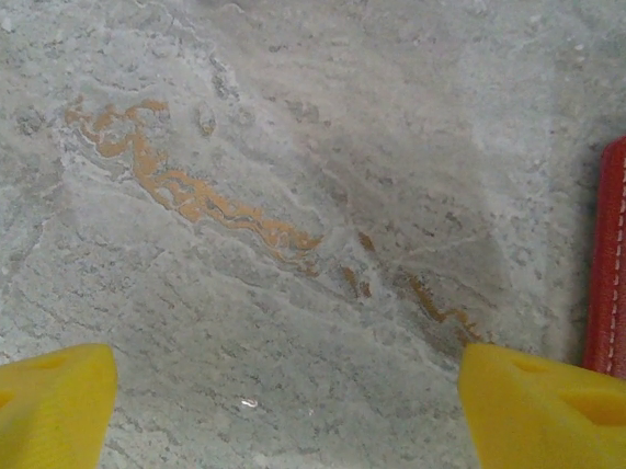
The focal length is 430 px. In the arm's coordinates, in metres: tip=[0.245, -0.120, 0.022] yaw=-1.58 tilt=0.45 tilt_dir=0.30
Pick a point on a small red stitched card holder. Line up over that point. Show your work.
Small red stitched card holder: pixel (605, 351)
Spot straight below the gripper: (292, 353)
Offset right in the image ≈ 0.065 m
Offset up in the image ≈ 0.005 m
Image right, in the arm's axes = (cos(yaw), sin(yaw)) = (cos(-1.58), sin(-1.58)) = (-0.009, -1.000)
Image up, in the arm's axes = (-sin(yaw), cos(yaw)) = (1.000, -0.009)
Move = offset right × image right + offset up × image up = 0.065 × (-0.009, -1.000) + 0.005 × (1.000, -0.009) = (0.004, -0.065) m
Target = tip + move = (0.245, -0.120) + (0.004, -0.065) = (0.249, -0.185) m
Distance to move = √(0.004² + (-0.065)²) = 0.065 m
Lined up already (within 0.02 m)? 0.065 ≥ 0.02, so no
